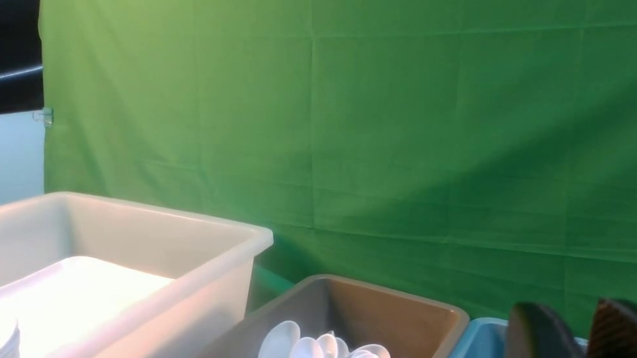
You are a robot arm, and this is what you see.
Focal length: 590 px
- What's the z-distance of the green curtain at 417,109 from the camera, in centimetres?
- Around 70.1 cm.
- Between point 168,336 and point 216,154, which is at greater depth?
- Point 216,154.
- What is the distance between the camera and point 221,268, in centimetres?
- Around 70.4 cm.
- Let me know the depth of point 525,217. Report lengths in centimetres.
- Around 66.1 cm.
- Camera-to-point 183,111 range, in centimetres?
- Around 89.5 cm.
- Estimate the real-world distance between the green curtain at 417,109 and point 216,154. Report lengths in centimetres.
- Around 32.1 cm.
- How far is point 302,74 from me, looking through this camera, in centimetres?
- Around 77.6 cm.
